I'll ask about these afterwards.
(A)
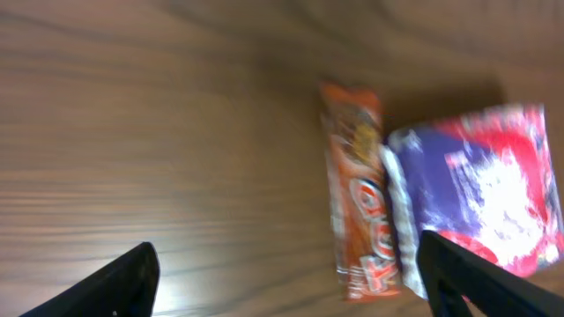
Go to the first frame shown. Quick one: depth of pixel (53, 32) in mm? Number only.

203

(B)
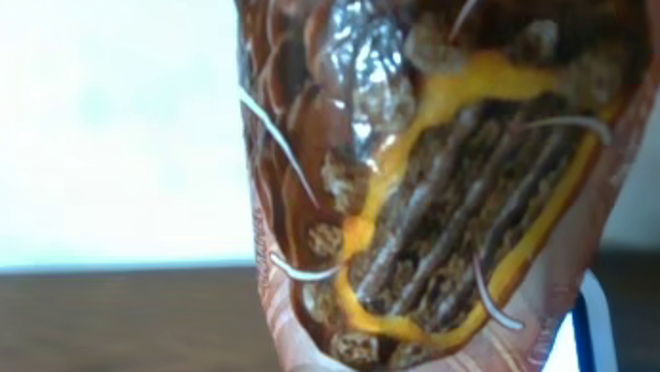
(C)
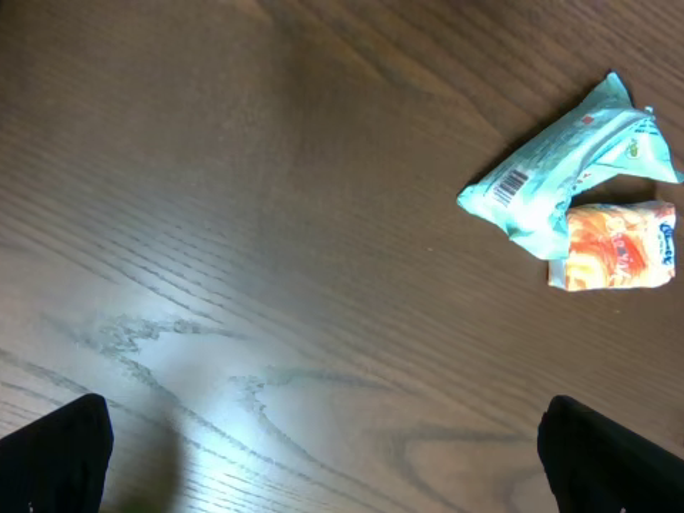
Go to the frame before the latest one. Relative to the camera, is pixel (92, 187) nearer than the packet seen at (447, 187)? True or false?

False

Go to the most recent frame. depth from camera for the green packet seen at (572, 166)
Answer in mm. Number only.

271

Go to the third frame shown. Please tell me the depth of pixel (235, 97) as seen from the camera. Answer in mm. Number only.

273

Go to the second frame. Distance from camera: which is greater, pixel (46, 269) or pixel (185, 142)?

pixel (46, 269)

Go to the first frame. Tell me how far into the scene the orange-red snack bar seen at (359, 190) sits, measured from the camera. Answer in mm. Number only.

225

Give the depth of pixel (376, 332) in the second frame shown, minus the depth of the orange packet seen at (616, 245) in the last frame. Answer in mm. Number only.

-235

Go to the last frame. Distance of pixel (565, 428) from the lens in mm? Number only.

87

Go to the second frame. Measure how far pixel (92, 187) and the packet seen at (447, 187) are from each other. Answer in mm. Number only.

362

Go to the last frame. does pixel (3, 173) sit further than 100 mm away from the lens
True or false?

True

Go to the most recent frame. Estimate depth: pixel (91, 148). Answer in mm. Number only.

265

